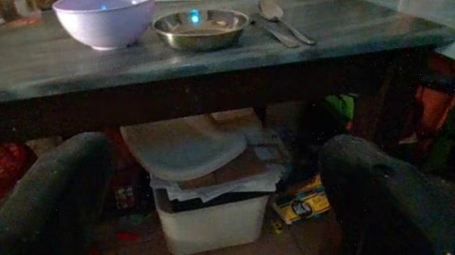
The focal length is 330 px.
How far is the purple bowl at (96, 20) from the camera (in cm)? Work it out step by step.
True size ≈ 12.8 cm
Edges: (60, 23), (152, 17)
Size in the image = sqrt((152 - 60)^2 + (23 - 17)^2) = 92 px
Distance from the camera = focal length * true size / size in the image = 330 * 12.8 / 92 = 45.9 cm
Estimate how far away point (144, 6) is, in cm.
44.7
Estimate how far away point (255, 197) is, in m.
0.90
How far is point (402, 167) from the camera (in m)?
0.07
